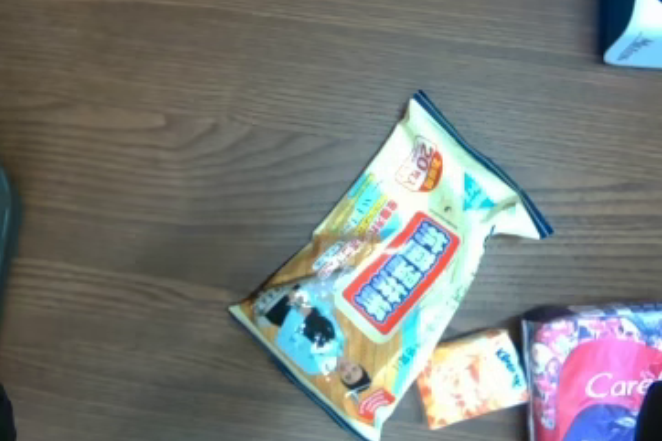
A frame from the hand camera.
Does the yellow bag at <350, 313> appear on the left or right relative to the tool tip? right
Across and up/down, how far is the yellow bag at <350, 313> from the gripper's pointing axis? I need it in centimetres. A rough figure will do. right 3 centimeters, then down 18 centimeters
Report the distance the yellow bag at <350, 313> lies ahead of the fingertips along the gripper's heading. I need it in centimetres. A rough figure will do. 26 centimeters
